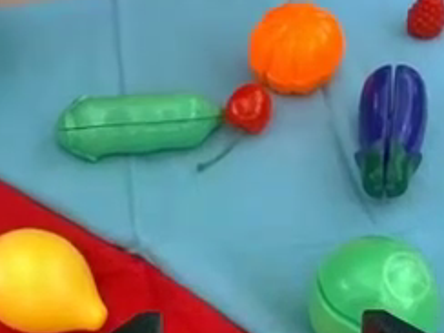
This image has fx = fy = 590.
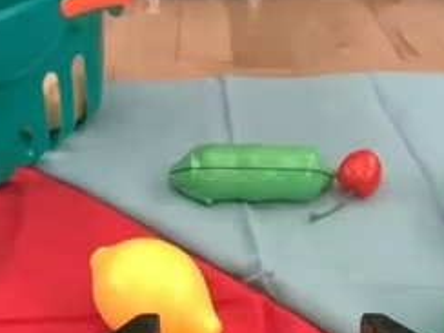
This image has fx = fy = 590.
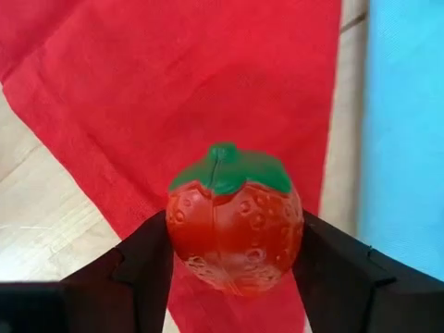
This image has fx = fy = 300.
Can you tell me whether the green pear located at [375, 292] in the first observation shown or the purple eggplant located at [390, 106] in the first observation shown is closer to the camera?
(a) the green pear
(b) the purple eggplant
a
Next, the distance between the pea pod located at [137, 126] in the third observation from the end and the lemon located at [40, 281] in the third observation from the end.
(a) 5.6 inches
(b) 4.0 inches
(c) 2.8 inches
b
